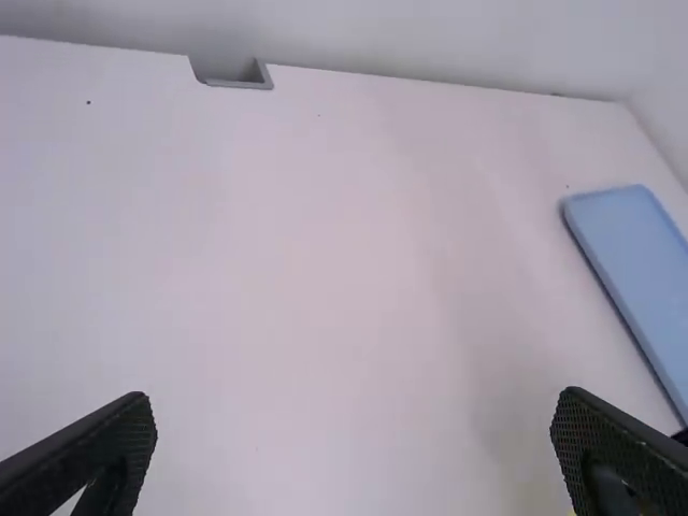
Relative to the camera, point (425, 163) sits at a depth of 423 mm.
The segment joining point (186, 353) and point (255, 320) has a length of 45 mm.
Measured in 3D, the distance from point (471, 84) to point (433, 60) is 100 mm.
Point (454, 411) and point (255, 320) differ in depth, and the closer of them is point (255, 320).
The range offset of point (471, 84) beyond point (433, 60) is 75 mm.
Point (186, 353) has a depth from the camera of 237 mm.
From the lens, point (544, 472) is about 323 mm away.
